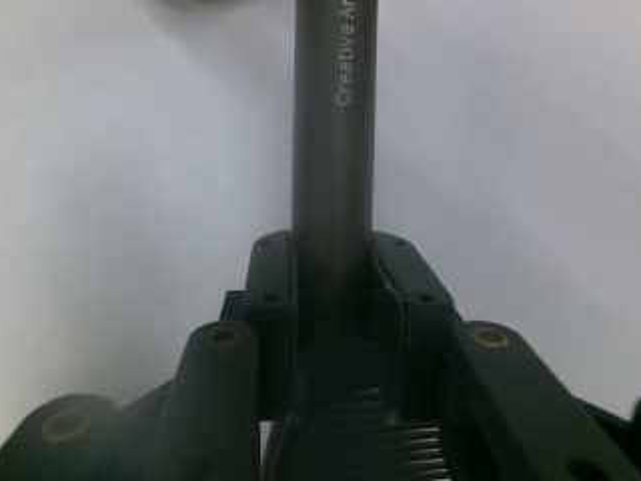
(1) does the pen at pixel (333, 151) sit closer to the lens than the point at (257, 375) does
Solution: no
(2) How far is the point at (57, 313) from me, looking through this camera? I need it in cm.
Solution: 14.6 centimetres
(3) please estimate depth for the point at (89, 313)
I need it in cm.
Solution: 14.6 centimetres
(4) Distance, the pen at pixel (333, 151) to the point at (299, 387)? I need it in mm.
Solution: 47 millimetres
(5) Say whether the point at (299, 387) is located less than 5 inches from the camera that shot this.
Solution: yes
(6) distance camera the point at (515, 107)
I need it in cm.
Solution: 16.3 centimetres
